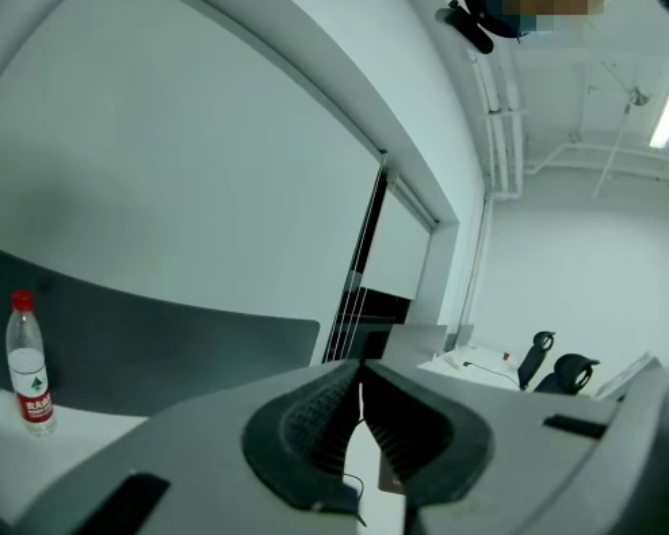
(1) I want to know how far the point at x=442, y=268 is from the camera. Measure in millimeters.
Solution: 1365 mm
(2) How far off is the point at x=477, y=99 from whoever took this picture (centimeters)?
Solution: 113.0 cm
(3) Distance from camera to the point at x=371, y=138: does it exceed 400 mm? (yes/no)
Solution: yes
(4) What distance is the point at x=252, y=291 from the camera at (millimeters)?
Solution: 576 mm
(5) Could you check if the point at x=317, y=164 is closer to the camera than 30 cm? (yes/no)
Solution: no
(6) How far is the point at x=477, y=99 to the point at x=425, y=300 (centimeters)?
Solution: 172.5 cm
